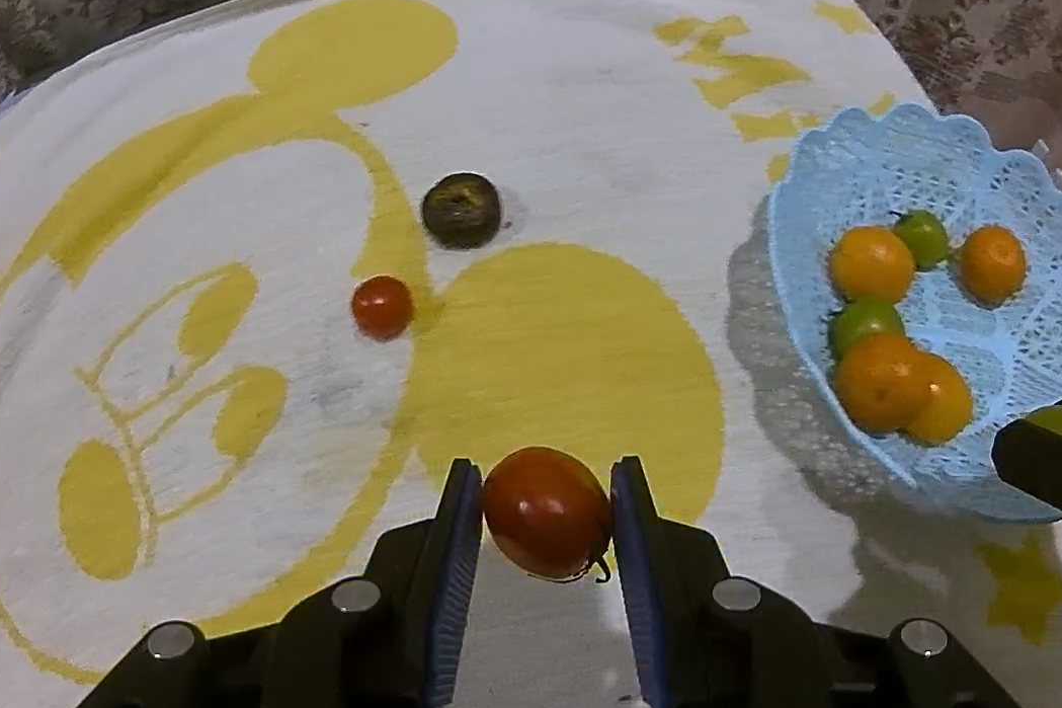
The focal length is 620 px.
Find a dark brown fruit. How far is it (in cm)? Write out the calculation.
Location: (464, 205)
Edges: (421, 211), (500, 211)
Span in pixels = 500 − 421 = 79 px
Actual span ≈ 3.9 cm
Distance from the camera = focal length × actual span / span in pixels = 620 × 3.9 / 79 = 30.6 cm
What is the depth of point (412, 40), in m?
0.39
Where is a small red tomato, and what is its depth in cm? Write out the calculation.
Location: (549, 516)
Edges: (498, 463), (594, 560)
Span in pixels = √((594 − 498)² + (560 − 463)²) = 136 px
Actual span ≈ 2.8 cm
Distance from the camera = focal length × actual span / span in pixels = 620 × 2.8 / 136 = 12.8 cm
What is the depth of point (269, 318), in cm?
28.9
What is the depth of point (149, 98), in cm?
37.0
